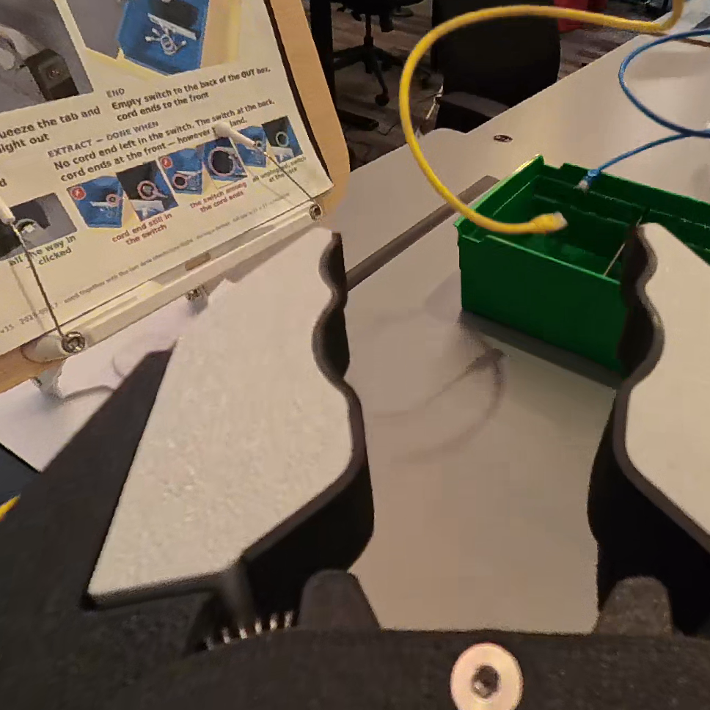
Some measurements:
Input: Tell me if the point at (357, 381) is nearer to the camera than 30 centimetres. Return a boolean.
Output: false
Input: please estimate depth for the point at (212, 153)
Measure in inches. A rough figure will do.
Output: 17 inches
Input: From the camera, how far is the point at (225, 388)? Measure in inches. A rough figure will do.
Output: 4 inches
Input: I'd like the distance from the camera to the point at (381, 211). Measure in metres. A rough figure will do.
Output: 0.75 metres
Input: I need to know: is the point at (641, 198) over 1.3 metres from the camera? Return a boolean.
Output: false
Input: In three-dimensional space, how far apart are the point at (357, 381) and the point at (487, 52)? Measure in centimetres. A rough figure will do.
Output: 129 centimetres
